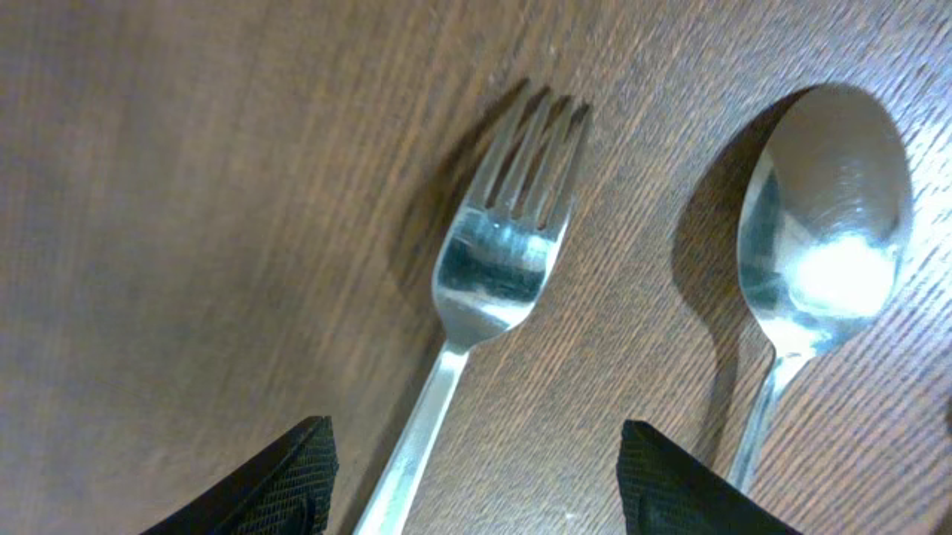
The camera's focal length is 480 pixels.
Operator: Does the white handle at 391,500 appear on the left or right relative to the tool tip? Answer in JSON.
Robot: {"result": "left"}
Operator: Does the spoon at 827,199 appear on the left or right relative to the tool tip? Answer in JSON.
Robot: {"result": "right"}
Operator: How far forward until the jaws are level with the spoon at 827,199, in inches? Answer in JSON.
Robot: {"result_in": 1.7}
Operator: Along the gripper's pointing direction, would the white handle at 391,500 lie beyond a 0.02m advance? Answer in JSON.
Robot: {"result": true}
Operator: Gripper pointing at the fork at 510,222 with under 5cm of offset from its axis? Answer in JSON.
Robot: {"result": true}
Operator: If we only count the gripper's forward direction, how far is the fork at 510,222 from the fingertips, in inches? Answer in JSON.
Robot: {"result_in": 1.8}
